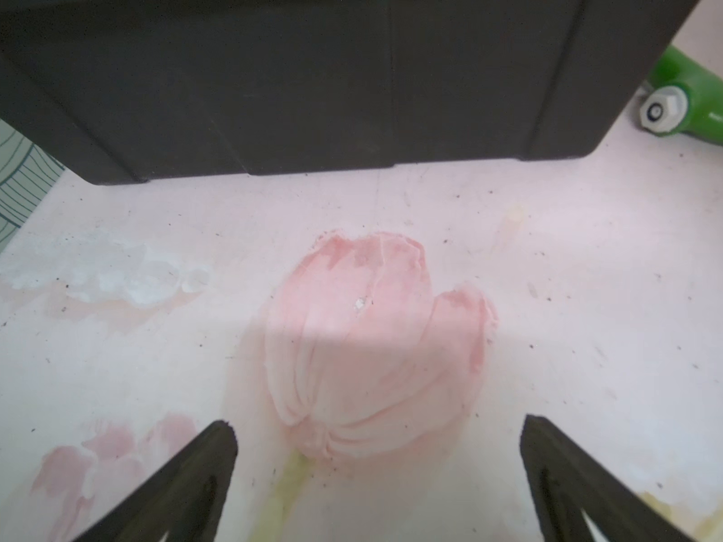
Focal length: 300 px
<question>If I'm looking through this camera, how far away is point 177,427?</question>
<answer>5.7 inches</answer>
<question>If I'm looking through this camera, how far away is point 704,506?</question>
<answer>4.0 inches</answer>
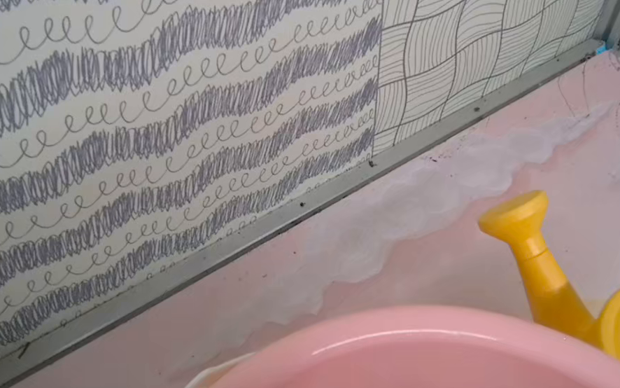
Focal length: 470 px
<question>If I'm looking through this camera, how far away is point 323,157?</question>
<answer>18.3 inches</answer>
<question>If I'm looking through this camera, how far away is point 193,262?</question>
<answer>16.9 inches</answer>
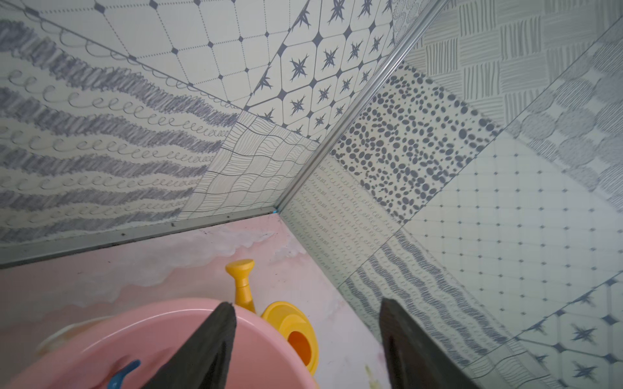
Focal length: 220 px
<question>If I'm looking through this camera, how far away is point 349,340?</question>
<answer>21.4 inches</answer>
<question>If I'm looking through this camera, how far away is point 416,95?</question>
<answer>25.0 inches</answer>
